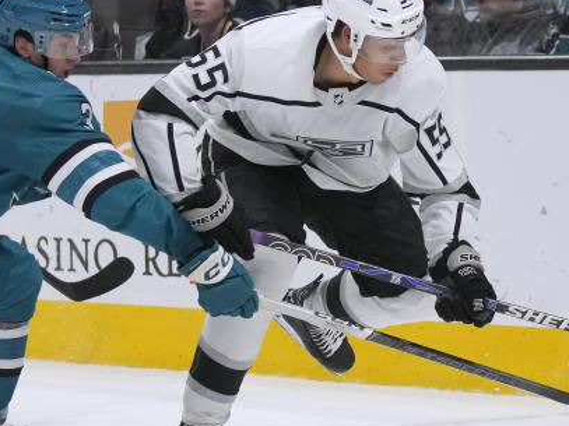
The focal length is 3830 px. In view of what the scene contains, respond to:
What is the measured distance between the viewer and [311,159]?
8.01 metres

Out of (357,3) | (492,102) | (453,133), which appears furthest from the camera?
(492,102)

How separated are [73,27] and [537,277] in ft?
10.4

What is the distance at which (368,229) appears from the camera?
815cm

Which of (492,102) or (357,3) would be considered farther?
(492,102)

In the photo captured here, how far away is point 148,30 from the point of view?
1149 centimetres

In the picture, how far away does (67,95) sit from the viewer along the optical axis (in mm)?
6693

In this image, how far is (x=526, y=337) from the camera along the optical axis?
985 centimetres

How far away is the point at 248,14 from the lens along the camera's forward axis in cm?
1112

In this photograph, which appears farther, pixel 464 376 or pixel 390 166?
pixel 464 376

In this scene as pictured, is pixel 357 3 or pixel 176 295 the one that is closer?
pixel 357 3

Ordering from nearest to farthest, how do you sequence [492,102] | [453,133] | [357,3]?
[357,3]
[453,133]
[492,102]

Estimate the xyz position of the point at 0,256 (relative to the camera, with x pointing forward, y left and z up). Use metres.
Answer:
(7.41, 0.55, -0.08)

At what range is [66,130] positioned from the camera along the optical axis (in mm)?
6631

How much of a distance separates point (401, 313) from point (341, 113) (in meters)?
1.06

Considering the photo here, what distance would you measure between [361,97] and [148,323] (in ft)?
12.3

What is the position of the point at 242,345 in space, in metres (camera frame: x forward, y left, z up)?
(7.48, 0.08, -0.26)

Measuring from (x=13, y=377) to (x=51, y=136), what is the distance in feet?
3.46

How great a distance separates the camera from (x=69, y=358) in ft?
37.9

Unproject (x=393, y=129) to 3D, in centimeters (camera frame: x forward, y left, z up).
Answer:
(774, -22, 17)

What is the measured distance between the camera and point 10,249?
295 inches

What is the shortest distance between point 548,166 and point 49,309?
93.4 inches

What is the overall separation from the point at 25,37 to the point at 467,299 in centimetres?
118
